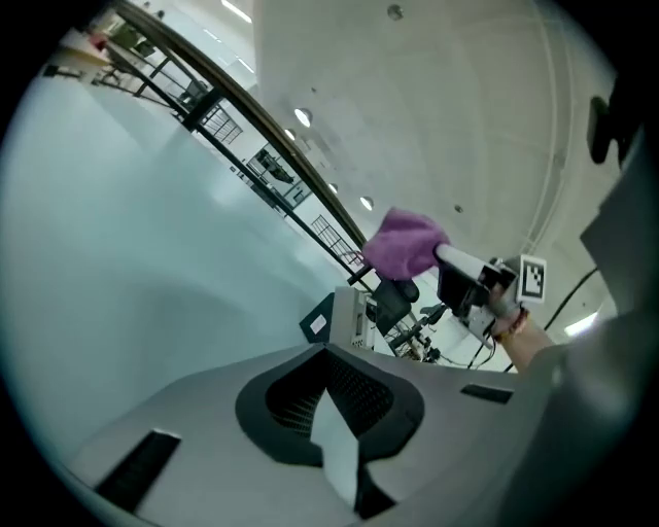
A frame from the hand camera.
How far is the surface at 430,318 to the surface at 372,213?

The surface at 430,318 and the surface at 372,213 sit about 5.25 m from each other.

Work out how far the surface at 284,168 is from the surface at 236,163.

The surface at 284,168 and the surface at 236,163 sit about 7.02 m from each other.

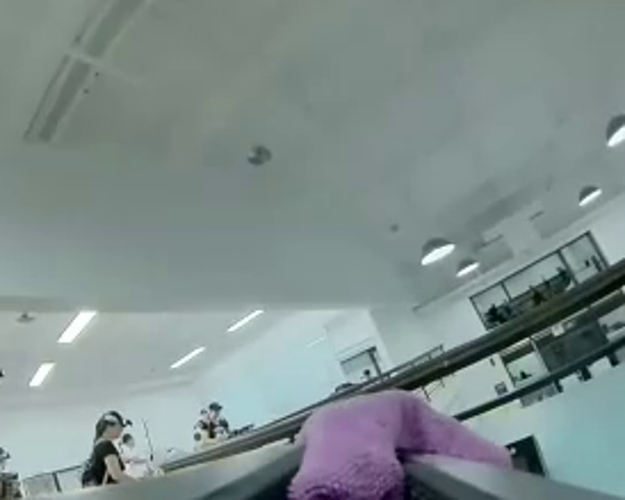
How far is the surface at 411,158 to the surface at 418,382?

The surface at 411,158 and the surface at 418,382 sit about 3.75 m from each other.

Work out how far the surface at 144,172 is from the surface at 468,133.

The surface at 144,172 and the surface at 468,133 sit about 3.91 m from each other.

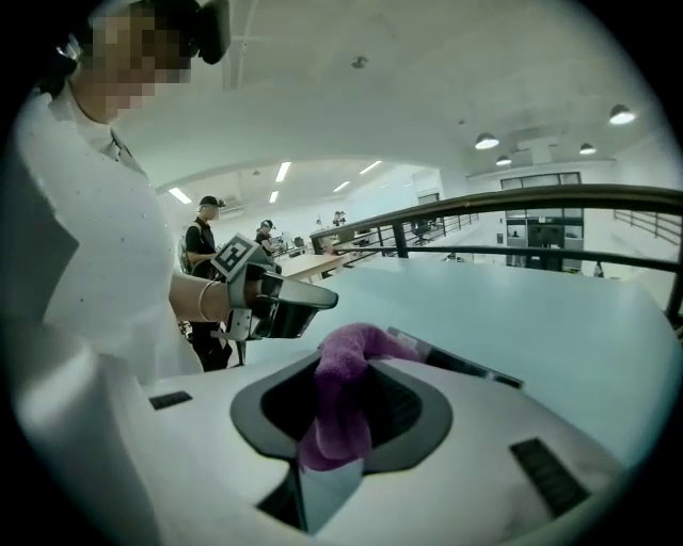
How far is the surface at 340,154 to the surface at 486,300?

The surface at 340,154 and the surface at 486,300 sit about 2.87 m from each other.

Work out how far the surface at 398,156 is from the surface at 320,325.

The surface at 398,156 and the surface at 320,325 sit about 3.76 m from each other.

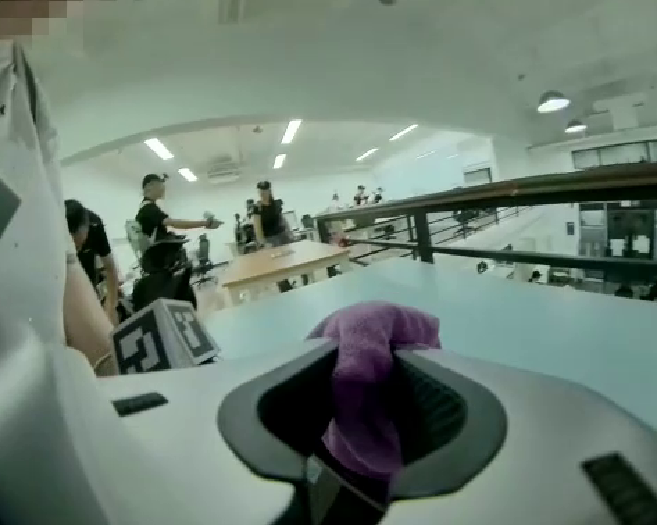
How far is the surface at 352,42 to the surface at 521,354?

The surface at 352,42 and the surface at 521,354 sit about 3.21 m from each other.

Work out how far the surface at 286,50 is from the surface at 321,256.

The surface at 286,50 and the surface at 321,256 sit about 2.35 m from each other.

